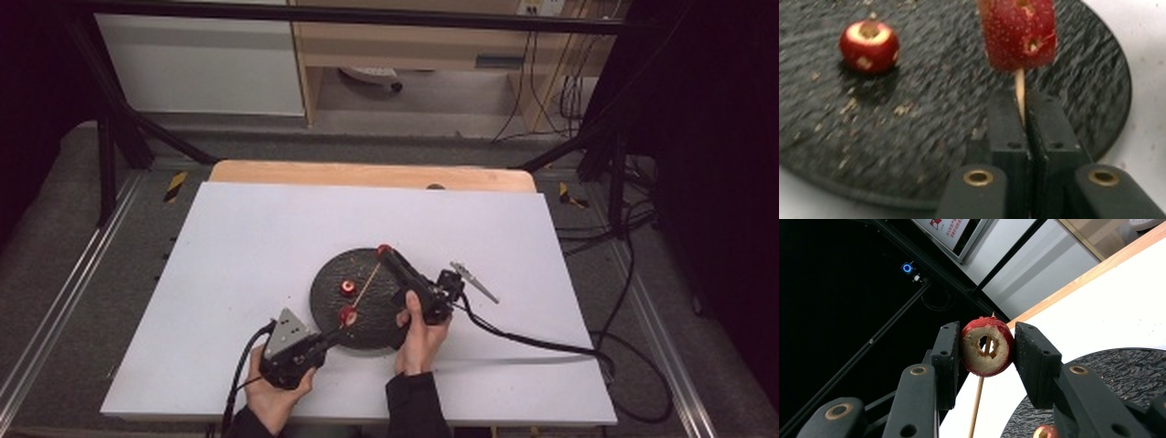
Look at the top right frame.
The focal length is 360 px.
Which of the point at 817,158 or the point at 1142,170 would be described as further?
the point at 1142,170

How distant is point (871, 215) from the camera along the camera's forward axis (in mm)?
146

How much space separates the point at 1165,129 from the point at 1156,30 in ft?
0.351

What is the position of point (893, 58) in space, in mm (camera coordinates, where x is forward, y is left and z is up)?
(188, 41, 27)

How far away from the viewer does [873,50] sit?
178 millimetres

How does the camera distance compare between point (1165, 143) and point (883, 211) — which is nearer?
point (883, 211)

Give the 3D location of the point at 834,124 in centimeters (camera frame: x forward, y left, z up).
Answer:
(15.7, 6.0, -0.6)

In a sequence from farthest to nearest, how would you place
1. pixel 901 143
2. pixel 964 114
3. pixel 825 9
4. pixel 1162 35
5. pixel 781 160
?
pixel 1162 35
pixel 825 9
pixel 964 114
pixel 901 143
pixel 781 160

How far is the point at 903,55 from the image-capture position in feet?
0.662

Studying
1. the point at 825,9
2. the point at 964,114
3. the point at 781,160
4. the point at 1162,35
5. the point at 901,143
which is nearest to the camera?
the point at 781,160

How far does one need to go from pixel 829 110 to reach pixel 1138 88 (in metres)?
0.179

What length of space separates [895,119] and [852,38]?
48 millimetres

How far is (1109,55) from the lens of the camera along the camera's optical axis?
20.4 centimetres

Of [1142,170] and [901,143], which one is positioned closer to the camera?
[901,143]

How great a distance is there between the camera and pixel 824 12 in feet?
0.691

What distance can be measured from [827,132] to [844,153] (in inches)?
0.59

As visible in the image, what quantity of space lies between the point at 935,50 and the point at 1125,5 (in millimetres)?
177

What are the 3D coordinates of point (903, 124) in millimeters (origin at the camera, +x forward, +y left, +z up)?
(166, 32, -7)

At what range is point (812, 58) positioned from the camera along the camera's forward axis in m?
0.185

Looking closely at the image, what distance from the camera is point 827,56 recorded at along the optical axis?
18.9 cm

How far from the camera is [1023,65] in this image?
84mm

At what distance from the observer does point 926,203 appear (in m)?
0.128

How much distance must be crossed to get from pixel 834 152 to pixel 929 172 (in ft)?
0.126
